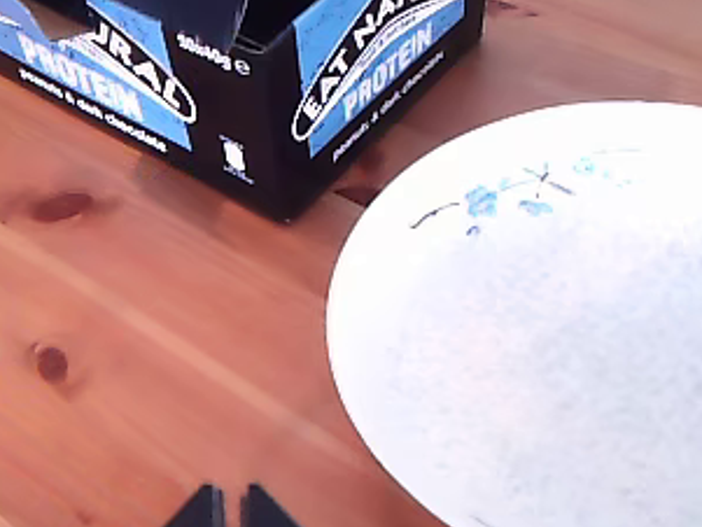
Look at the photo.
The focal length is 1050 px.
<question>Camera-to-point at (x=362, y=166) range?
(A) 11.3 cm (B) 22.6 cm (C) 45.2 cm (D) 5.7 cm</question>
<answer>C</answer>
<question>Camera-to-point at (x=565, y=315) range?
(A) 11.2 cm (B) 6.0 cm (C) 20.7 cm (D) 38.3 cm</question>
<answer>D</answer>
<question>Camera-to-point at (x=362, y=113) range?
(A) 65.2 cm (B) 43.7 cm (C) 29.3 cm (D) 19.6 cm</question>
<answer>B</answer>
<question>Camera-to-point at (x=36, y=38) range?
(A) 78.6 cm (B) 26.2 cm (C) 45.4 cm (D) 15.1 cm</question>
<answer>C</answer>
